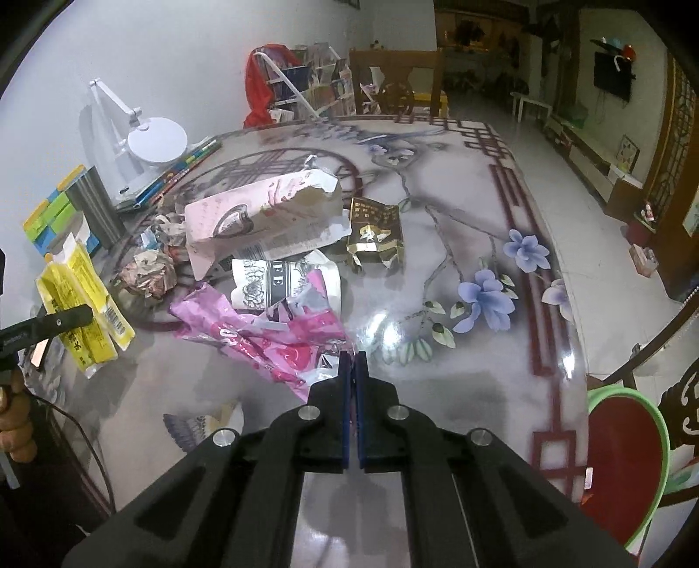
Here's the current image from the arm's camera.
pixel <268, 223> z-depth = 20cm
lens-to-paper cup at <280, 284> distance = 19cm
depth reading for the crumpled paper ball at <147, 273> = 22cm
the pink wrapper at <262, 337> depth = 15cm
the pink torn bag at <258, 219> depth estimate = 19cm
